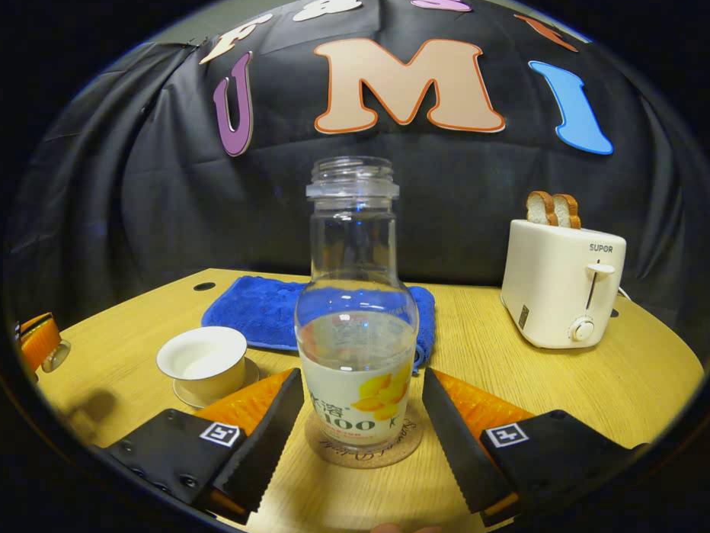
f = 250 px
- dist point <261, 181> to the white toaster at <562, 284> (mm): 619
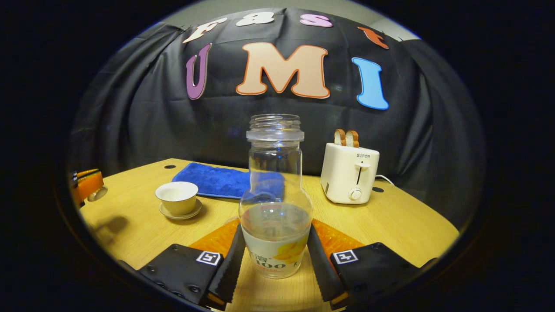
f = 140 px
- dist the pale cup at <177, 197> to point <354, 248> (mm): 278
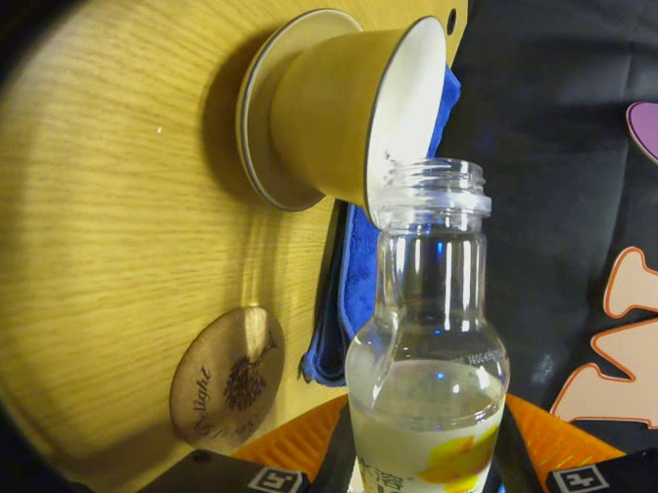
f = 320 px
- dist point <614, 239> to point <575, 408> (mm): 349
